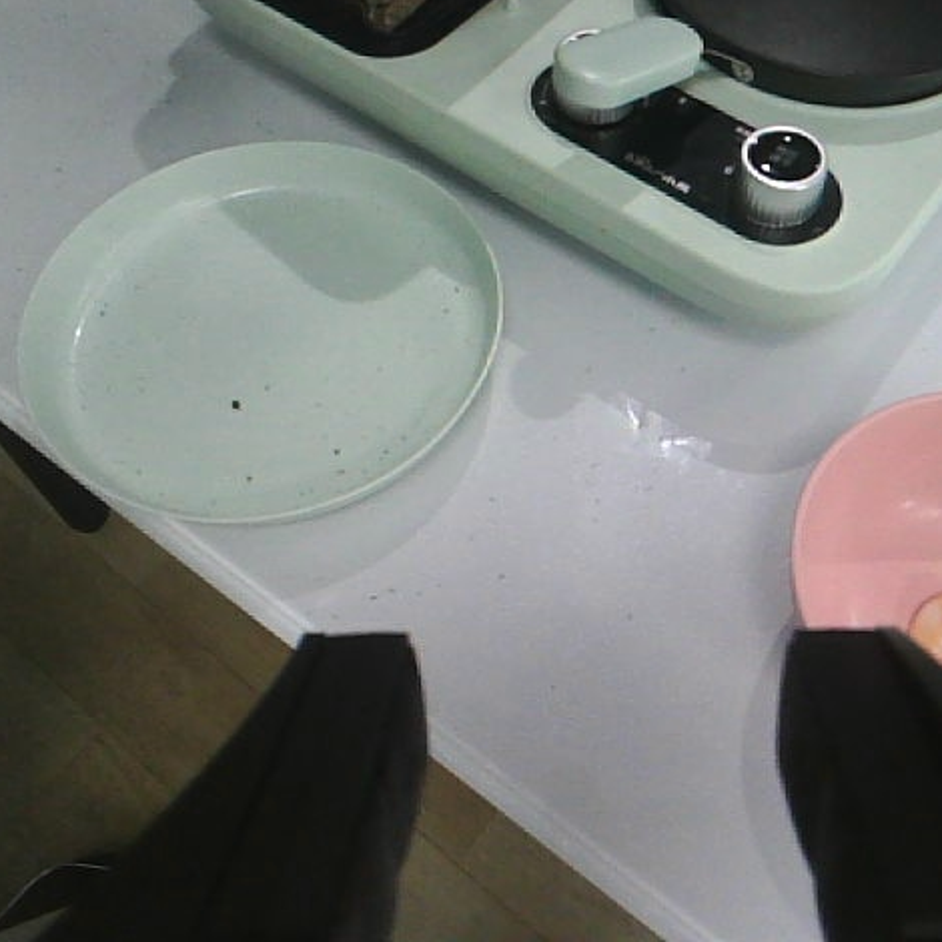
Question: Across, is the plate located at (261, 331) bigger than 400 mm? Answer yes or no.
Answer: no

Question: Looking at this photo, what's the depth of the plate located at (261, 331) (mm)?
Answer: around 404 mm

